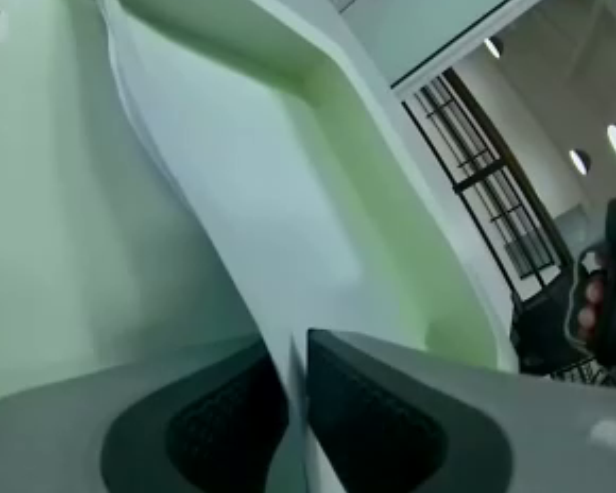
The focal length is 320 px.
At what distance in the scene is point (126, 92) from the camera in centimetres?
12.5

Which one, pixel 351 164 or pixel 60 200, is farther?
pixel 351 164

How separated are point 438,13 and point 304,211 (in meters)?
1.740

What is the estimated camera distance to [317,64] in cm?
21.6

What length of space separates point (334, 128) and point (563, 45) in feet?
17.398

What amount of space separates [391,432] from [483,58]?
21.957 ft

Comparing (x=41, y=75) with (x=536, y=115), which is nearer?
(x=41, y=75)

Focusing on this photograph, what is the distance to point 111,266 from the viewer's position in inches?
4.08

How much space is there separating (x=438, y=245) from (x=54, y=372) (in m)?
0.207

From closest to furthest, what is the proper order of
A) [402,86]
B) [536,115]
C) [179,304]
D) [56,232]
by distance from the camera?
[56,232] < [179,304] < [402,86] < [536,115]

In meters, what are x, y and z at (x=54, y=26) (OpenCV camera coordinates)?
(-0.124, -0.099, 0.106)

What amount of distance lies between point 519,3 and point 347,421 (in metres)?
2.191

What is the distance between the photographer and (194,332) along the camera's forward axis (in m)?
0.133

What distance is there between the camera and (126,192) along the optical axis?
11.6cm

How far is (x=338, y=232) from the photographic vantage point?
206mm

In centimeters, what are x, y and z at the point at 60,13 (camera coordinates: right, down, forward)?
(-12.7, -11.0, 10.9)

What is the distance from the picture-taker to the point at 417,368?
0.085 metres

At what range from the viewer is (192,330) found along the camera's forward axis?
0.436ft

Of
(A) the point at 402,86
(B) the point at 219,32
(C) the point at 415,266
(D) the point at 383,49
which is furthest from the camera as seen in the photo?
(A) the point at 402,86

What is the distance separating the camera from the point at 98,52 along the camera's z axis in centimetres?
12.3

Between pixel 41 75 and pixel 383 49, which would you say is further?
pixel 383 49

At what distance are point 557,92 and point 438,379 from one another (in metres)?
5.830

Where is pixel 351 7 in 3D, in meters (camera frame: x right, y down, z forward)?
(0.163, -0.864, 0.956)
